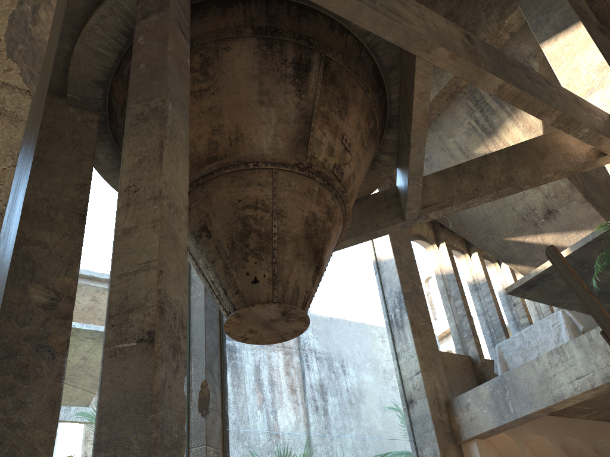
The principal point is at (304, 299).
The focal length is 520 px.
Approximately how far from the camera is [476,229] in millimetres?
10747

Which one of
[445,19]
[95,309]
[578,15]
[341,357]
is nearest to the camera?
[445,19]

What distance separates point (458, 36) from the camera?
5305mm

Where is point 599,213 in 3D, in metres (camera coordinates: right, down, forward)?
(5.17, -1.50, 9.19)

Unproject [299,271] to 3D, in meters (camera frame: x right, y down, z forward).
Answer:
(-0.05, -0.26, 4.91)

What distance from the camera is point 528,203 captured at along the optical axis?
990 centimetres

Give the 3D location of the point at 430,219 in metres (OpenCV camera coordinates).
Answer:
(1.73, -1.10, 7.18)

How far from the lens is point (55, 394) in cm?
422

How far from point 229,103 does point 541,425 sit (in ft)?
25.7

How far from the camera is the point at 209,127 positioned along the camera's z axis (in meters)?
4.90

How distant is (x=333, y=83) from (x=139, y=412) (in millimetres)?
4014

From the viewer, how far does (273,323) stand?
4989 millimetres

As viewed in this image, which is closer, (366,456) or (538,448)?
(538,448)

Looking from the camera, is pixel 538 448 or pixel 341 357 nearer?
pixel 538 448

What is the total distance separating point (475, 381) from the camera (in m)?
9.69

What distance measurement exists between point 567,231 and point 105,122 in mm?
8039

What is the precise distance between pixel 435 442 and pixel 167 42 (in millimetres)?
6915

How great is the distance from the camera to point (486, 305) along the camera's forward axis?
11094mm

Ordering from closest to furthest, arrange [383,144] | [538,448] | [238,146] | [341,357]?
1. [238,146]
2. [383,144]
3. [538,448]
4. [341,357]

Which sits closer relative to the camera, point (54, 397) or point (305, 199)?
point (54, 397)

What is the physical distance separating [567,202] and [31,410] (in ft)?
29.9

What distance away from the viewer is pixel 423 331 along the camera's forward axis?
951cm

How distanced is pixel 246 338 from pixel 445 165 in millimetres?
7153
